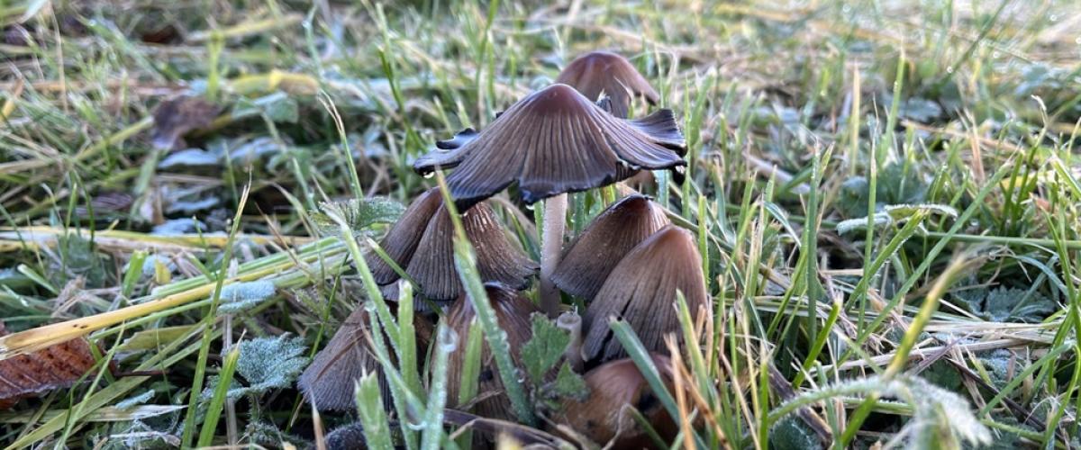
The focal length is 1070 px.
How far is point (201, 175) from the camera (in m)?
0.384
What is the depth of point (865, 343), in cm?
24.0
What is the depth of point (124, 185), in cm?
37.7
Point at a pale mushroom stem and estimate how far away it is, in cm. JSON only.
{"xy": [551, 251], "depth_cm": 22.7}
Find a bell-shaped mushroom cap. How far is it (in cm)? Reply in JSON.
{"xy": [553, 149], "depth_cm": 19.9}
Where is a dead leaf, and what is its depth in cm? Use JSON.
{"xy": [179, 120], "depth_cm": 40.5}
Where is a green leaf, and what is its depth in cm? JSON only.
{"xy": [266, 366], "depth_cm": 23.2}
